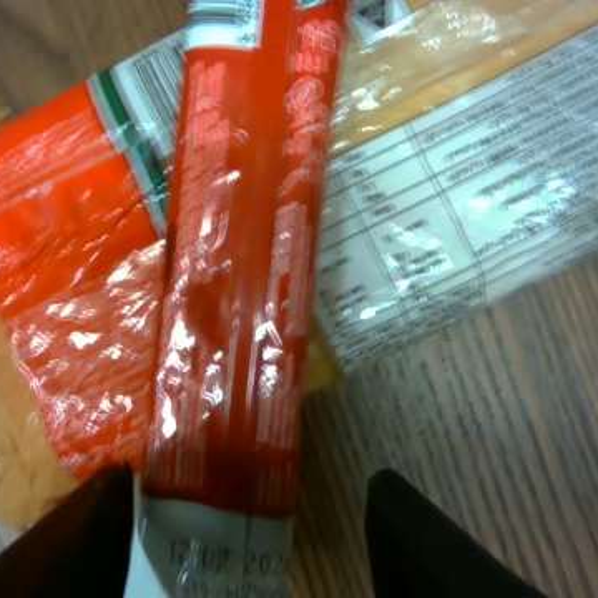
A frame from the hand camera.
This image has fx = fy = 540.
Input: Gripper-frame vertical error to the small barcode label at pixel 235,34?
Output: For the arm to point straight at the small barcode label at pixel 235,34, its up/down shift in the gripper frame is 0.074 meters up.
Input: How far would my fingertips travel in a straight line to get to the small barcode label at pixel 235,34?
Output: The small barcode label at pixel 235,34 lies roughly 0.081 meters from the fingertips.
